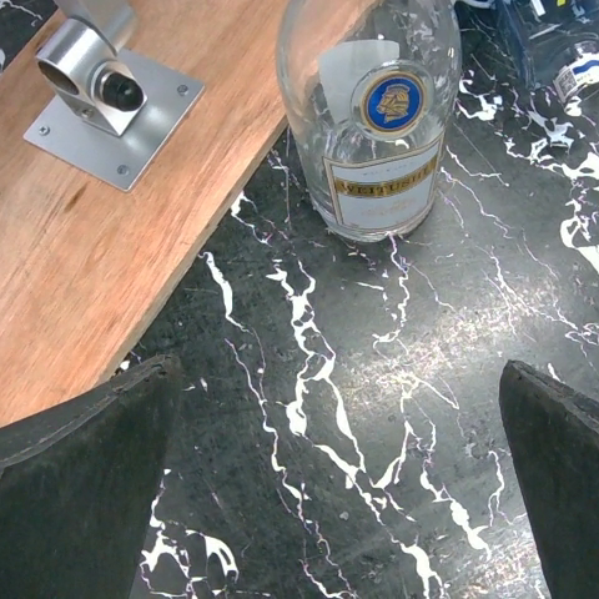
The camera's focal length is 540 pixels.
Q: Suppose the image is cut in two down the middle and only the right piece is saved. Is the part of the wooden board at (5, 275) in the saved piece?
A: no
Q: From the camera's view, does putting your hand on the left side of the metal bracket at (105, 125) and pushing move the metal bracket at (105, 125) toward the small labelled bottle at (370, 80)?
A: yes
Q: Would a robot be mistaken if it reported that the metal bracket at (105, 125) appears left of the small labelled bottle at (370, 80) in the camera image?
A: no
